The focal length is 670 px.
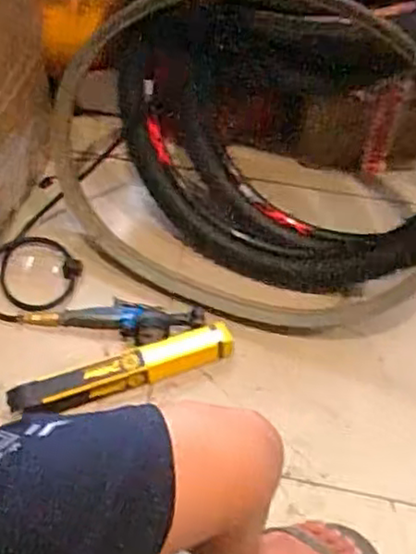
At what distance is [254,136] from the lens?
1.42m

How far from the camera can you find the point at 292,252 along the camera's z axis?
4.043 feet

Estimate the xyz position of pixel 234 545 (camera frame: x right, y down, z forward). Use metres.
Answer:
(0.021, 0.230, 0.579)

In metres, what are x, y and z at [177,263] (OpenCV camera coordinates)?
(-0.058, -0.026, 1.235)

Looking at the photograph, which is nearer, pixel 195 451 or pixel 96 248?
pixel 195 451

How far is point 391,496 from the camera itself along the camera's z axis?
104.9cm

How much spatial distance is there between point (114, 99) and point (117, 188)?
0.18 meters

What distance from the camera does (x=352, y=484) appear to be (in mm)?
1057

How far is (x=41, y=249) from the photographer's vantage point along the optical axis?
1.21 metres

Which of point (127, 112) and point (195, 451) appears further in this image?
point (127, 112)

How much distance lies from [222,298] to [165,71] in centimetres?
47.0

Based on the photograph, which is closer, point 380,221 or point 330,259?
point 330,259

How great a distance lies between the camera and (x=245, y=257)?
1240 mm

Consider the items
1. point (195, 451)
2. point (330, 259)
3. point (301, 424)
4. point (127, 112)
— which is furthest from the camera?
point (127, 112)

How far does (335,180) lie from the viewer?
4.542ft

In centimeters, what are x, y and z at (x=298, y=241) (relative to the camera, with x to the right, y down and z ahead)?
(16.0, -6.4, 123.5)

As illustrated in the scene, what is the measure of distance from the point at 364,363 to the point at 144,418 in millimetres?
678

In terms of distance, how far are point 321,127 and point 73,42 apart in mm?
518

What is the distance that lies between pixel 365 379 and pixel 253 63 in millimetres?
602

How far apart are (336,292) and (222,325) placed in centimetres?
21.8

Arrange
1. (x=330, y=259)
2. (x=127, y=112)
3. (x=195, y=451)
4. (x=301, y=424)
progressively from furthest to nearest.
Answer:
(x=127, y=112)
(x=330, y=259)
(x=301, y=424)
(x=195, y=451)

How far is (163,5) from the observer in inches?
47.19

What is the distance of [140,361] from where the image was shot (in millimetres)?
1099
